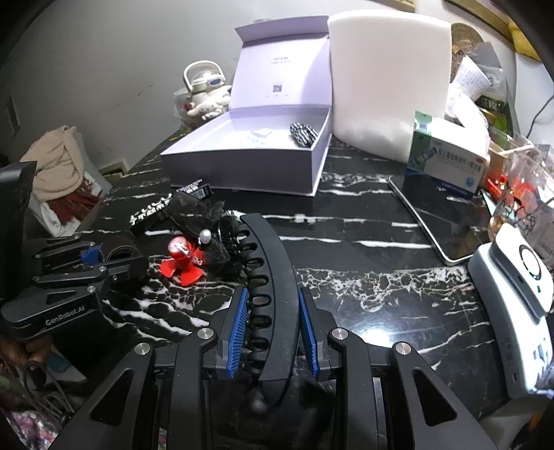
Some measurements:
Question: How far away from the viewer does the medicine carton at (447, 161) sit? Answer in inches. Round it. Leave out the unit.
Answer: 8

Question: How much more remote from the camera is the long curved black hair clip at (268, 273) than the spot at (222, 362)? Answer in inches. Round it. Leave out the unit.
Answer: 2

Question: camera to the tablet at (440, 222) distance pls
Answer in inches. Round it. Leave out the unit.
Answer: 7

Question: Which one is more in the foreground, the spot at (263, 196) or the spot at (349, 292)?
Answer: spot at (349, 292)

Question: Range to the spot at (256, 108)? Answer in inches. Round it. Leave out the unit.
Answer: 15

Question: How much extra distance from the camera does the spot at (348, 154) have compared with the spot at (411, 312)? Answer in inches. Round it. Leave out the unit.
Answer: 7

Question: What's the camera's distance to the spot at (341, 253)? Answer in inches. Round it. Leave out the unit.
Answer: 7

